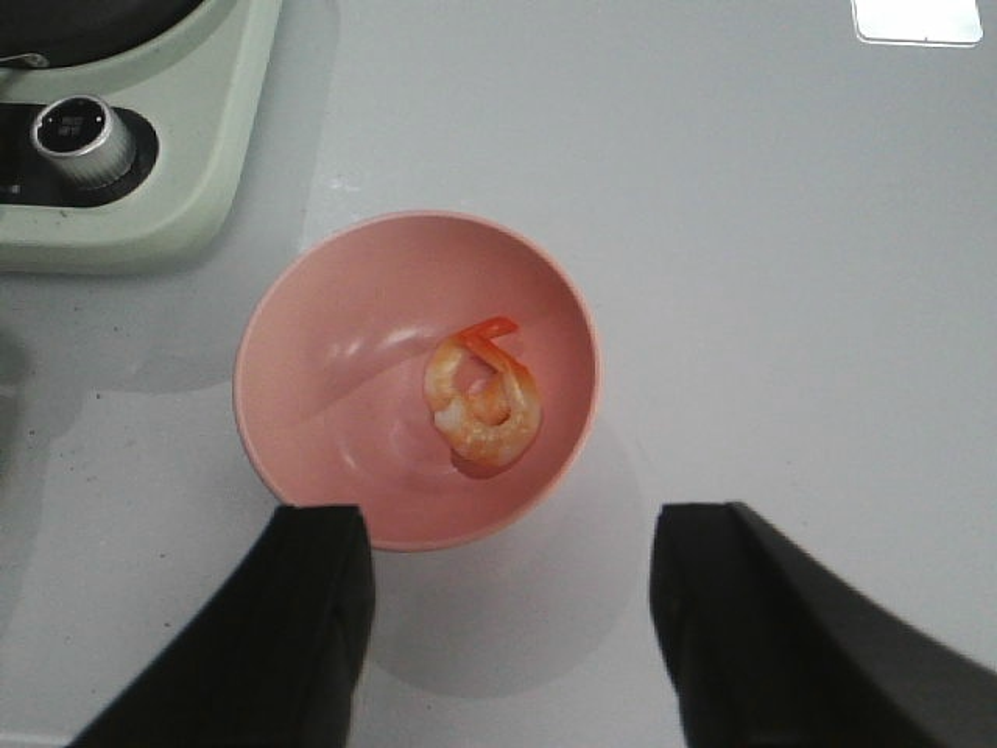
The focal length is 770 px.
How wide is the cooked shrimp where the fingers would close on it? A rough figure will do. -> 4 cm
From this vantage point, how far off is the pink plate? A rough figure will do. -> 32 cm
